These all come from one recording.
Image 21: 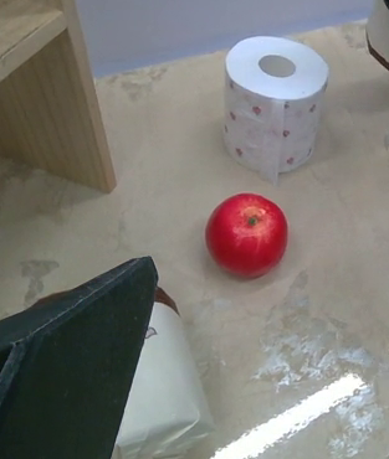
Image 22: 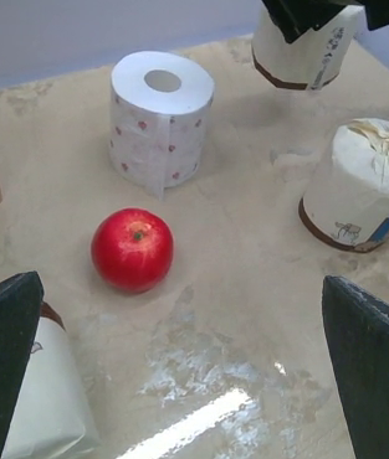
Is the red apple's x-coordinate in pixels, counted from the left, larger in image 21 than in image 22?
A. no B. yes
B
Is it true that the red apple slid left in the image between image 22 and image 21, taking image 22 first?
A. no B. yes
A
